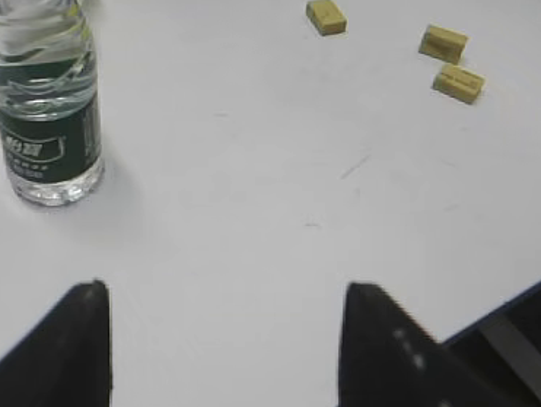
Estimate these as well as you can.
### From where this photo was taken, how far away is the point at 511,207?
47.9 centimetres

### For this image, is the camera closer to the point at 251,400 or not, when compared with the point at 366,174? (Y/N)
Y

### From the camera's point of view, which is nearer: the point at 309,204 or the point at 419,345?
the point at 419,345

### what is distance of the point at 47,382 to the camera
8.6 centimetres

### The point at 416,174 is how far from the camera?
48.6 centimetres

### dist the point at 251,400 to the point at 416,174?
19.5 centimetres

